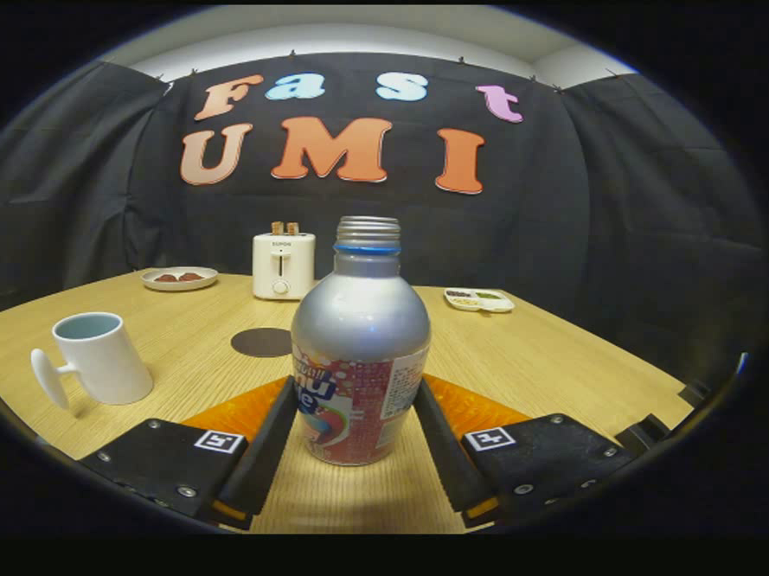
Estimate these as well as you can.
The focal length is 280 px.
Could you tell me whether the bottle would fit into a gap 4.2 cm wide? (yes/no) No.
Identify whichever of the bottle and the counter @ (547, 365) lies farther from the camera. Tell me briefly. The counter.
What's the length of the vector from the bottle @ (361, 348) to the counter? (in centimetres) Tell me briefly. About 36.1 cm apart.
